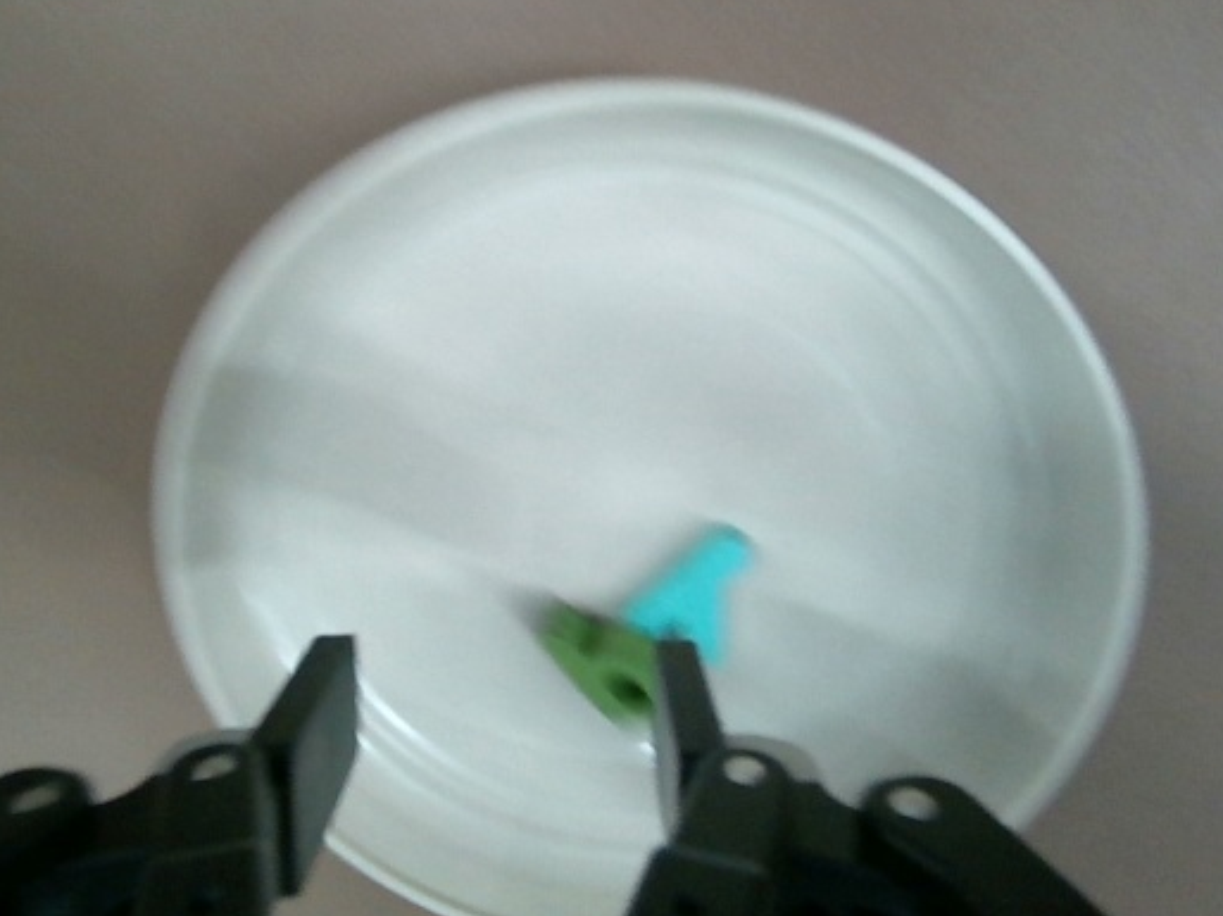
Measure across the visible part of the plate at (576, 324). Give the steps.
True size ≈ 19.5 cm
Edges: (164, 592), (1112, 381)
Size in the image = √((1112 − 164)² + (592 − 381)²) = 971 px
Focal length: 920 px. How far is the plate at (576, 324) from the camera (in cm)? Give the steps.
Distance = focal length × true size / size in the image = 920 × 19.5 / 971 = 18.5 cm
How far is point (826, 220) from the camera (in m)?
0.178
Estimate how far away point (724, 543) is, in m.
0.204
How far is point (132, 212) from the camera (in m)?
0.203
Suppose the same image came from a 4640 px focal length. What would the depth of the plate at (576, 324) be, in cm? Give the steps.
Distance = focal length × true size / size in the image = 4640 × 19.5 / 971 = 93.2 cm
